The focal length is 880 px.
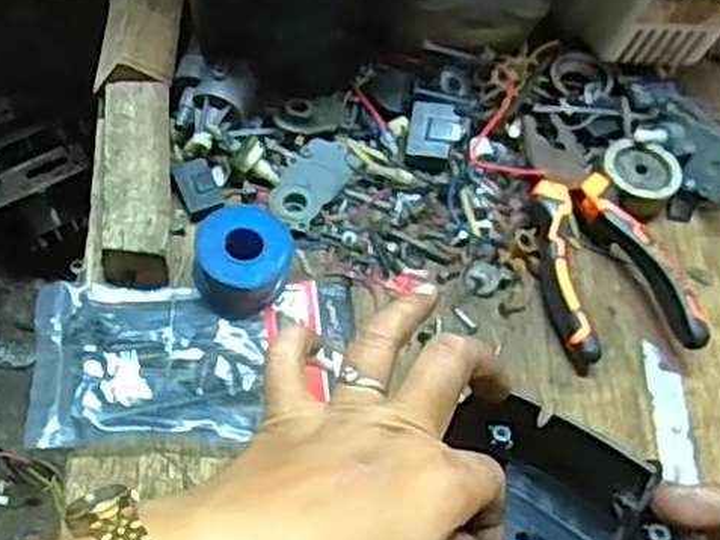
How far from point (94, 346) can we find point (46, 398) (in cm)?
3.9

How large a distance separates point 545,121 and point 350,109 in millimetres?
115

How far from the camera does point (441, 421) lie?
0.34 m

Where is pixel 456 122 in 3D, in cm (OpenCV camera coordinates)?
(5.1, -8.8, 54.7)

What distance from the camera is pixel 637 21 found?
595 mm

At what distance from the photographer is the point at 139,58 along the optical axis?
1.711ft

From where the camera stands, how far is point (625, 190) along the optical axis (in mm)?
565

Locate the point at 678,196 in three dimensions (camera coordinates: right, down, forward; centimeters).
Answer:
(18.1, -4.6, 59.7)

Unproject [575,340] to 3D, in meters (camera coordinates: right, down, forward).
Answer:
(0.106, 0.036, 0.514)

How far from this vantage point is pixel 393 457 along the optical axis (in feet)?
1.05

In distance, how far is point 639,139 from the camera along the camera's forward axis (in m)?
0.59

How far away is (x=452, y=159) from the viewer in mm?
553

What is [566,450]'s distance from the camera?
1.301ft

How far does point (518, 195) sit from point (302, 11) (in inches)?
6.67

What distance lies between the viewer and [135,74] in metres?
0.52
